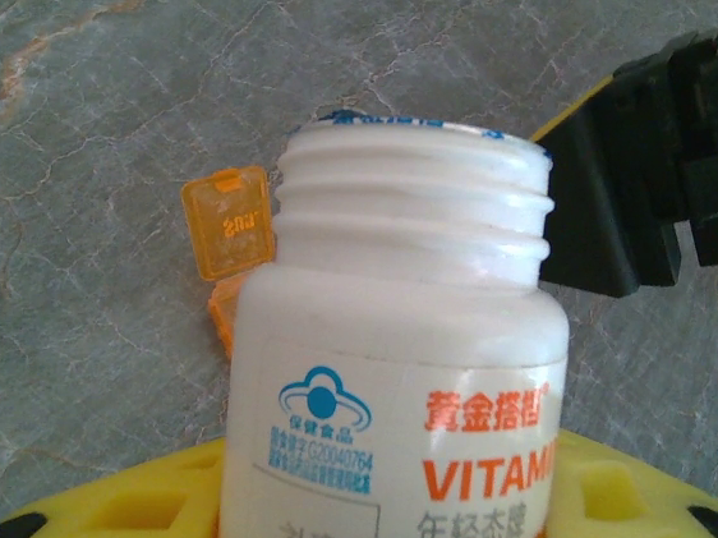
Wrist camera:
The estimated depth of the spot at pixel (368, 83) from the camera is 26.2 cm.
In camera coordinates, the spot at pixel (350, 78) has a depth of 25.9 cm.
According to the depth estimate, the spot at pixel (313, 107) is 24.5 cm from the camera.
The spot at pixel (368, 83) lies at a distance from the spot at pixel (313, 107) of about 3.7 cm.
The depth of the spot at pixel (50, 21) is 21.1 cm.
